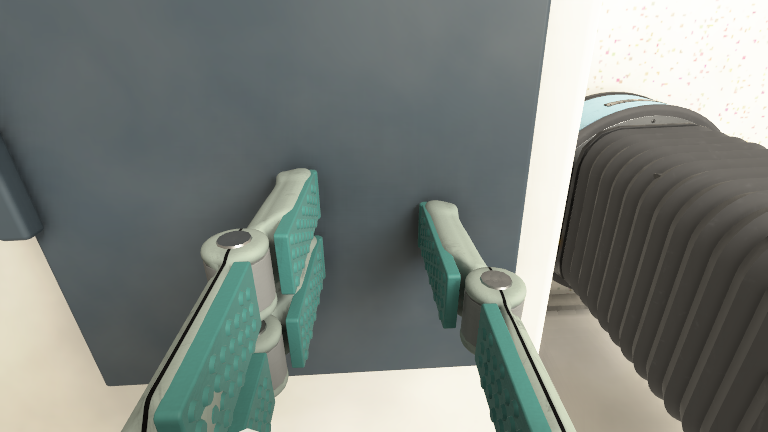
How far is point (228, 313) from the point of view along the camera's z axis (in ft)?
0.232

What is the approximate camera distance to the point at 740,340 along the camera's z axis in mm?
522

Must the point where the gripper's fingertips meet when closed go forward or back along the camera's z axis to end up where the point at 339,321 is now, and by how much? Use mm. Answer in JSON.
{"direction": "forward", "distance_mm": 36}

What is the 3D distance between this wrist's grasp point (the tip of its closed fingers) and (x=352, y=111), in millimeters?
46

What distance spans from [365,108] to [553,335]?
1277 mm

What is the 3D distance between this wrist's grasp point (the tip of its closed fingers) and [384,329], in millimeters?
54

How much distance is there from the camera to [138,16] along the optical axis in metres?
0.116

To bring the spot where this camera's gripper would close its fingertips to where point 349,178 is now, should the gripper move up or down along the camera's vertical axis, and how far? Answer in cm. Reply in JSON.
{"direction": "up", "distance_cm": 2.4}

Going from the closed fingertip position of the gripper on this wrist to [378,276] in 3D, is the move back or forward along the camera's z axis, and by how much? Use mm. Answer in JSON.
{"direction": "forward", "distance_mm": 27}

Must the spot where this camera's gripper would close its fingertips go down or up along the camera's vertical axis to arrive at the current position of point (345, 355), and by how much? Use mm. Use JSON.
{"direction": "down", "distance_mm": 51}

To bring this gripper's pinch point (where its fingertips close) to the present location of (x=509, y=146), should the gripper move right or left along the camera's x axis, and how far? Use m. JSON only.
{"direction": "right", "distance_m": 0.048}

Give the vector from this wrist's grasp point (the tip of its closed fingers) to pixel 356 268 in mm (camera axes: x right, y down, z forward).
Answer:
(-6, 10, 25)

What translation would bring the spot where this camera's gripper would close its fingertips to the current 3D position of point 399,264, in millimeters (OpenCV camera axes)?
(11, 8, 25)

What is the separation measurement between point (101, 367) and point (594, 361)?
4.072 ft

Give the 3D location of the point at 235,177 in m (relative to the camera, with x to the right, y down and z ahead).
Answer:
(-0.052, -0.013, 0.139)

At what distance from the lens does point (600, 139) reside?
854 mm

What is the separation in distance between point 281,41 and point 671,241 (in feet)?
2.300

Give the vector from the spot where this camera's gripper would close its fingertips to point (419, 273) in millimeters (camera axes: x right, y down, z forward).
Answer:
(19, 12, 27)

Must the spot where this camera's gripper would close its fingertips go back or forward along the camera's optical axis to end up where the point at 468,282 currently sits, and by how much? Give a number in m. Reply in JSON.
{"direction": "back", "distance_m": 0.033}

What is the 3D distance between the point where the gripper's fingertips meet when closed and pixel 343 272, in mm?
30
